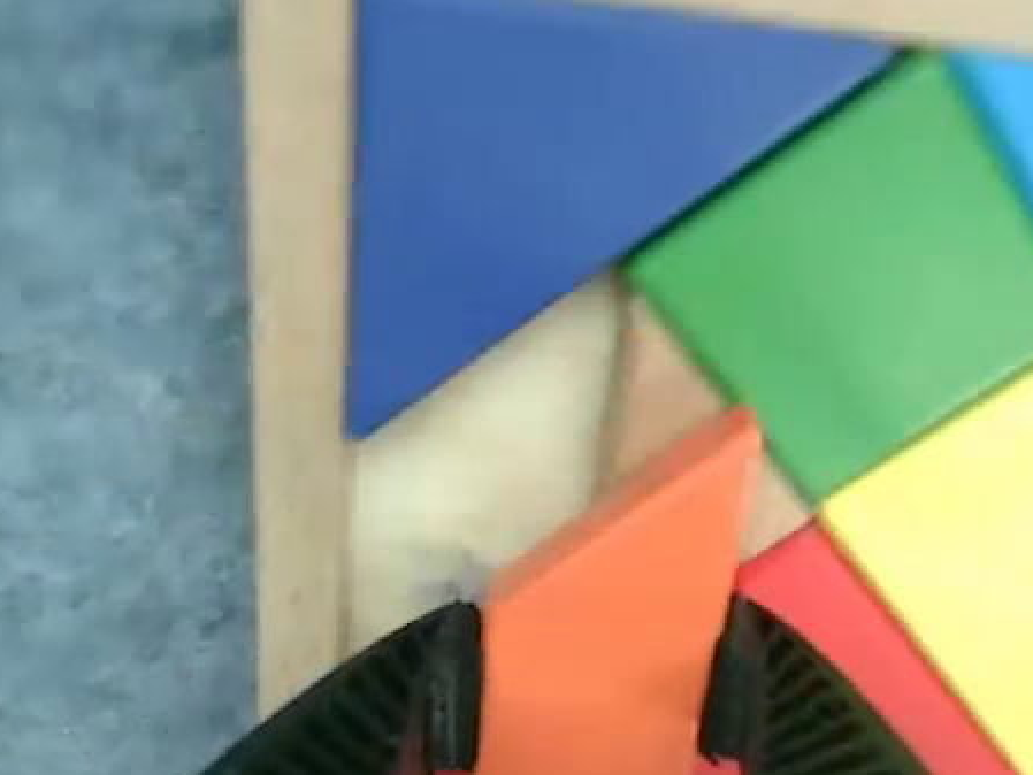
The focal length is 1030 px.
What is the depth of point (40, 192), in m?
0.105
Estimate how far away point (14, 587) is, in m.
0.128
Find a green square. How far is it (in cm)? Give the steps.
Pixel: (870, 279)
Edge pixels: (720, 386), (1009, 181)
Size in the image = √((1009 - 720)² + (386 - 181)²) = 354 px
Physical size ≈ 3.4 cm
Distance = focal length × physical size / size in the image = 1030 × 3.4 / 354 = 9.9 cm
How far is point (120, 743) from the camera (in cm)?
14.2
